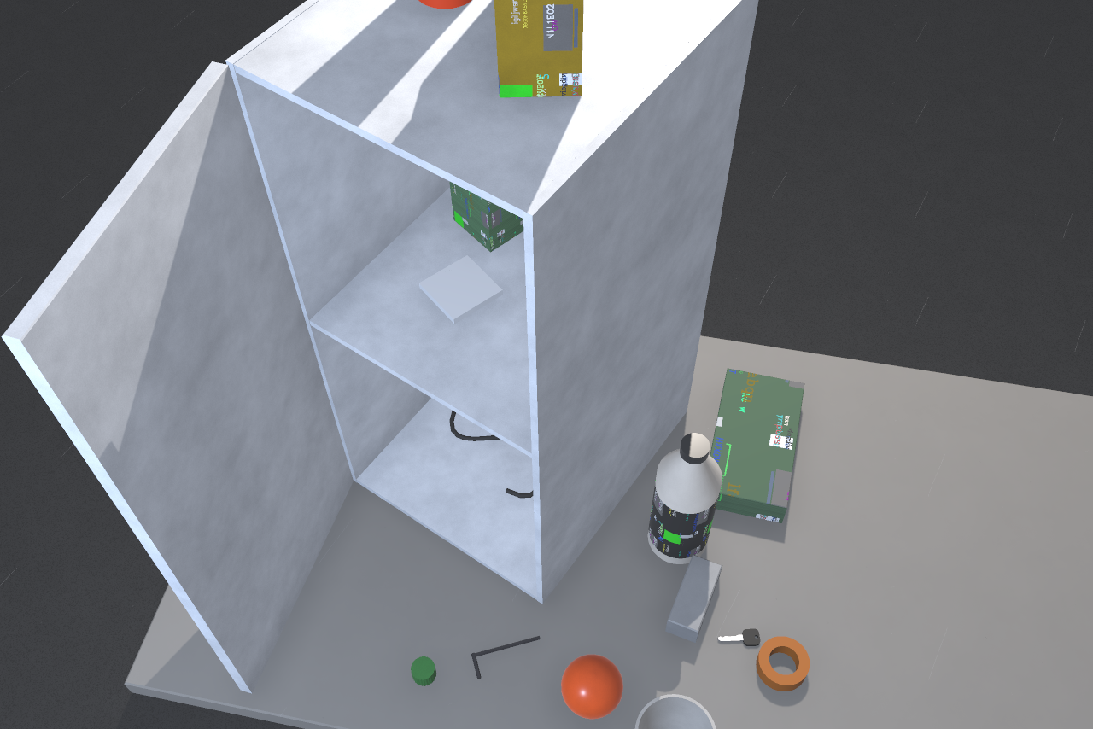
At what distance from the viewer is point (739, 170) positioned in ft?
9.00

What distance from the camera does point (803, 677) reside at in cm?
115.1

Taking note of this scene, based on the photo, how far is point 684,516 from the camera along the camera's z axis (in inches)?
45.56

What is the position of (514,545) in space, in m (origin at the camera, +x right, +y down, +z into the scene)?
(-0.037, 0.210, 1.258)

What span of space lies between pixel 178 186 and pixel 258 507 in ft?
1.26

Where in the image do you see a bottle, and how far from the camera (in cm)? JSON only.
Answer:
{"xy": [684, 501], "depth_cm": 113.6}

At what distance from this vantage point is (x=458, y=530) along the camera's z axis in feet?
4.17

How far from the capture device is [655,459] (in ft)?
4.38

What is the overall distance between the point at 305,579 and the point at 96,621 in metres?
1.02

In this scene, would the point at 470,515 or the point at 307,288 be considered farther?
the point at 470,515

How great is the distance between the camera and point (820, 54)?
3013 millimetres

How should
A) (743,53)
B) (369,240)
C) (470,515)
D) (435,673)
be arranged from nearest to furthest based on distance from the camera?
(743,53), (369,240), (435,673), (470,515)

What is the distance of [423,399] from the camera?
136.5 cm

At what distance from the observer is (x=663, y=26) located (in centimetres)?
83.6

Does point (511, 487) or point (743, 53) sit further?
point (511, 487)

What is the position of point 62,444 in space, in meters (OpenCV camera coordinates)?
(-1.016, 0.168, 2.275)

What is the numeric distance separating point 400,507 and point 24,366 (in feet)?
2.11

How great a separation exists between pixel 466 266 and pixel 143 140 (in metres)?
2.05

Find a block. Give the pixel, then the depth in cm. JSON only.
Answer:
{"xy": [693, 598], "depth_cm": 119.1}
